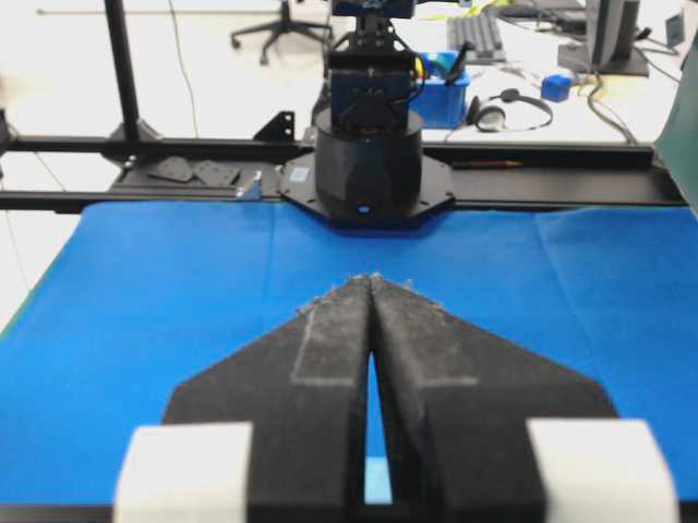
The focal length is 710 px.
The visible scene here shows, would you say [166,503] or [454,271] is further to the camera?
[454,271]

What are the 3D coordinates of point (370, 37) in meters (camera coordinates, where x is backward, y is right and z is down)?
(-0.641, 0.023, -0.212)

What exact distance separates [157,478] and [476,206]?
2.317 ft

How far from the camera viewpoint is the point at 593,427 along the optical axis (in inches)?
3.08

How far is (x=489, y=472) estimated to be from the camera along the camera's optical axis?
0.249ft

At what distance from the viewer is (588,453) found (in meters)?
0.08

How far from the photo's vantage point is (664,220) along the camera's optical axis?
725 mm

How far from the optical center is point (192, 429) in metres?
0.08

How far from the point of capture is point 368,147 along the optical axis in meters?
0.68

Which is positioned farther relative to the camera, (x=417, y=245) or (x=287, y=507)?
(x=417, y=245)

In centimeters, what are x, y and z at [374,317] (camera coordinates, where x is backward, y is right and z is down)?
(-13.8, 0.6, 0.9)

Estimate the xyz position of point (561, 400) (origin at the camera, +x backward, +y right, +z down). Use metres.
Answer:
(-0.083, 0.025, 0.015)

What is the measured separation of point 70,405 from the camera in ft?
1.58

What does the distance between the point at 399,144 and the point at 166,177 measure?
0.29 m

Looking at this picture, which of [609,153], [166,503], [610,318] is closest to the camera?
[166,503]

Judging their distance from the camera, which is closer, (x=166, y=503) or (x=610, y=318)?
(x=166, y=503)

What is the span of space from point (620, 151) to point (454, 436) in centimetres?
84.2

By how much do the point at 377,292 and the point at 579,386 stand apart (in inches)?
2.28

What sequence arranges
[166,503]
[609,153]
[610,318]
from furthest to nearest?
[609,153] → [610,318] → [166,503]

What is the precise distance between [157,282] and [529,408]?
0.56 metres

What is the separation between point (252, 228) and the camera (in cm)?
69.8

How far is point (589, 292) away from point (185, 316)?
34.0cm

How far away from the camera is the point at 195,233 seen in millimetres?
688
